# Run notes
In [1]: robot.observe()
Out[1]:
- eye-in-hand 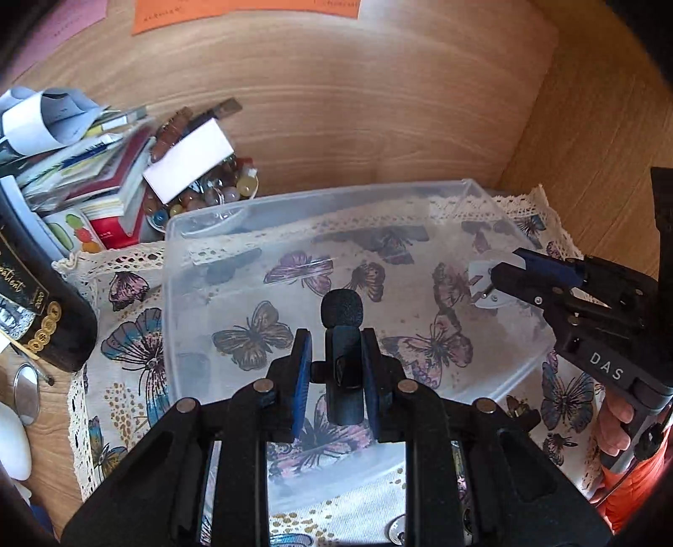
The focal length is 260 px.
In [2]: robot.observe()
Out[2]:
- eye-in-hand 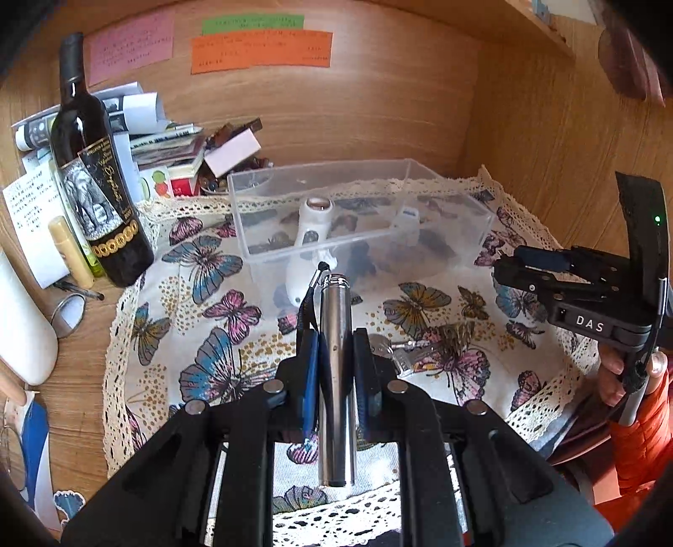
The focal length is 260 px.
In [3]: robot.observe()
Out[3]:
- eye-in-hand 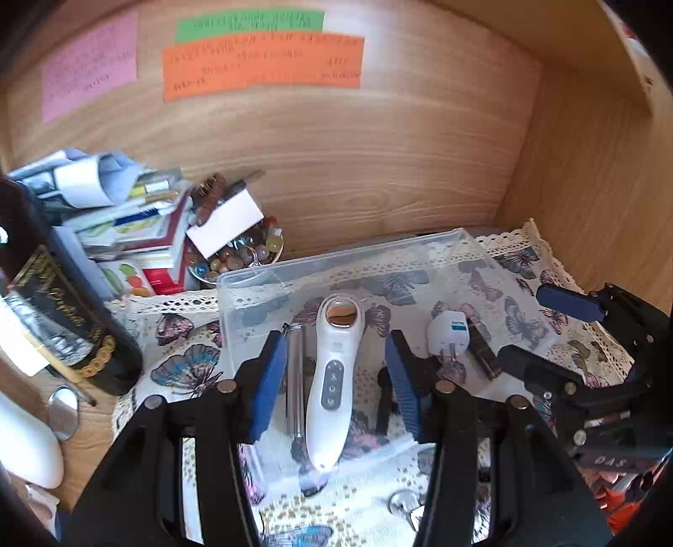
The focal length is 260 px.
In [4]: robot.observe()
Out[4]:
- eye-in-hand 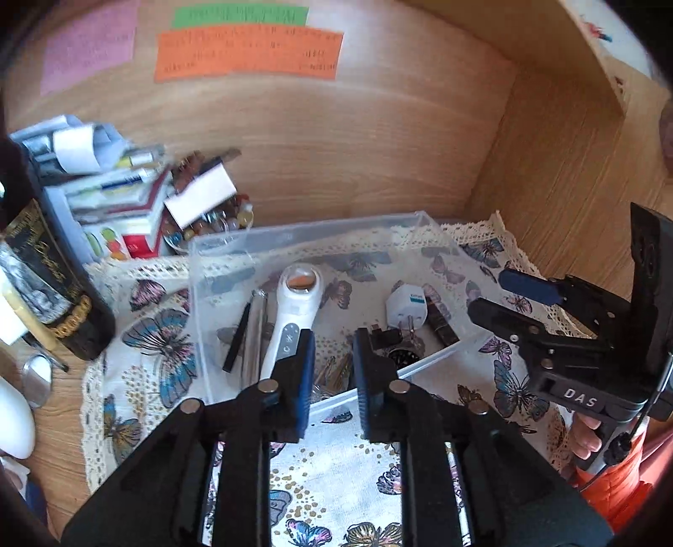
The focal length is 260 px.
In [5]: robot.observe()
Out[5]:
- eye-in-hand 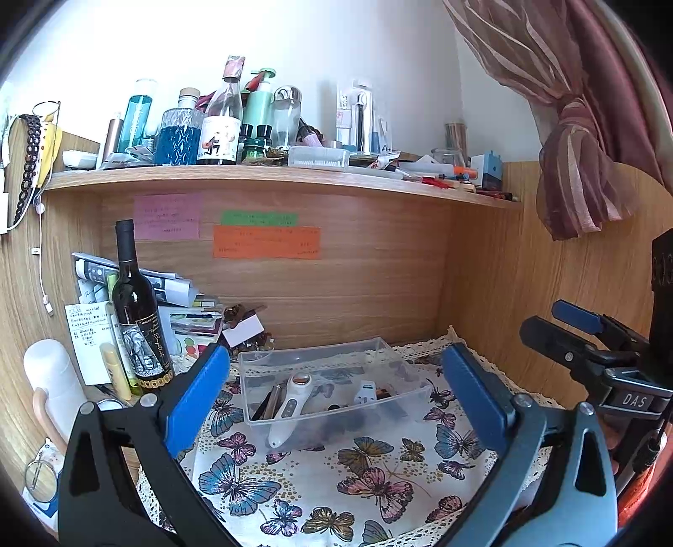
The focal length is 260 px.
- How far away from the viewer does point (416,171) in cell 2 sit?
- approx. 340 millimeters
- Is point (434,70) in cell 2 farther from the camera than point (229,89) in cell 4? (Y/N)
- Y
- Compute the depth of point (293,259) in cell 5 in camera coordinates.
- approx. 507 millimeters
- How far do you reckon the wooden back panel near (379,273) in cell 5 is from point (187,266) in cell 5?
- approx. 406 millimeters
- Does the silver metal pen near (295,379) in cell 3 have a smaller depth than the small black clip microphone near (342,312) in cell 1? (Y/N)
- N
